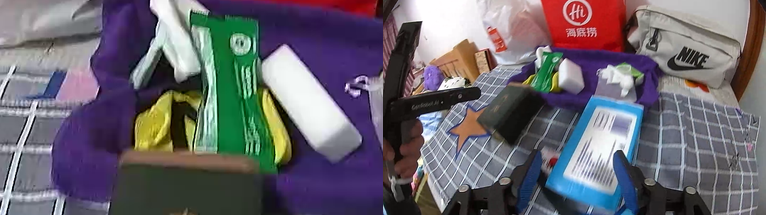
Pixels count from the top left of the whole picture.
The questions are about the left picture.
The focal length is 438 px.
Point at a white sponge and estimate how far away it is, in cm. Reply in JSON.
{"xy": [309, 101], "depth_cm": 29.0}
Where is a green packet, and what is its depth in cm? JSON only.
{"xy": [231, 87], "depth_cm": 29.4}
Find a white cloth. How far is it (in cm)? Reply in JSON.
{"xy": [170, 22], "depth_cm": 29.7}
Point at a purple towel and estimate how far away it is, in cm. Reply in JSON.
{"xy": [352, 50], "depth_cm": 40.3}
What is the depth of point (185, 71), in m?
0.303
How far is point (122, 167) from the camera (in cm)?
23.0
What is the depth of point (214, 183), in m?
0.227
